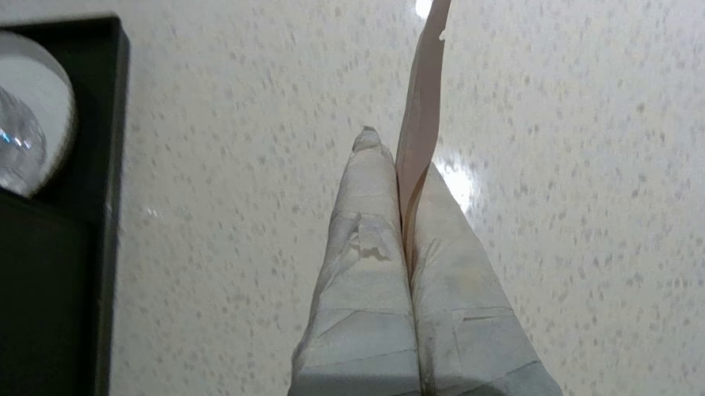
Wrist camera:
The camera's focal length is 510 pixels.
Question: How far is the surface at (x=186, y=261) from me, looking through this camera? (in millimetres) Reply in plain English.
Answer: Relative to the camera, the surface at (x=186, y=261) sits at a depth of 255 mm.

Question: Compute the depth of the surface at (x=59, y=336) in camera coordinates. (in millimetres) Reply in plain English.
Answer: The surface at (x=59, y=336) is at a depth of 223 mm.

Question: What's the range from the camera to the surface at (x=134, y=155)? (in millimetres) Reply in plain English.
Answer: Looking through the camera, the surface at (x=134, y=155) is about 270 mm away.

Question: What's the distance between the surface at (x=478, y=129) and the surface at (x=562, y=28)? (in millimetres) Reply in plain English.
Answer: The estimated distance from the surface at (x=562, y=28) to the surface at (x=478, y=129) is 74 mm.

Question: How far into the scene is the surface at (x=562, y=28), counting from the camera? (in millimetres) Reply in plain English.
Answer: From the lens, the surface at (x=562, y=28) is about 275 mm away.

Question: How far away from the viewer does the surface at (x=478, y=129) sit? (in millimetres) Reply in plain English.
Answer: The surface at (x=478, y=129) appears at a camera distance of 263 mm.

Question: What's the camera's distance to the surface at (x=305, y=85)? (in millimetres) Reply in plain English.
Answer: The surface at (x=305, y=85) appears at a camera distance of 275 mm.

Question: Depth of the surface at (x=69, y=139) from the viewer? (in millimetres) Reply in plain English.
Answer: The depth at the surface at (x=69, y=139) is 254 mm.

